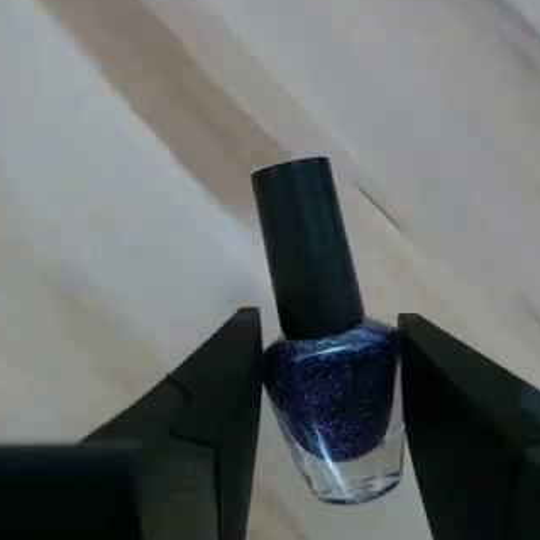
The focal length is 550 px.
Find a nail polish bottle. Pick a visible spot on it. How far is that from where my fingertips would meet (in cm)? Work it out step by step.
Where the fingertips would meet: pixel (332, 335), depth ≈ 10.9 cm
Nail polish bottle: pixel (332, 358), depth ≈ 8.9 cm
Forward = object depth − fingertip depth = 8.9 − 10.9 = -2.0 cm
Right of the fingertips ≈ -0.2 cm
Down from the fingertips ≈ 0.0 cm
Straight-line distance = √(forward² + right² + down²) = √((-2.0)² + (-0.2)² + 0.0²) = 2.0 cm
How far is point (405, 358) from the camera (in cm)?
9.3
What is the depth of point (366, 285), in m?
0.176
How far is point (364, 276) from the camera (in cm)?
17.6
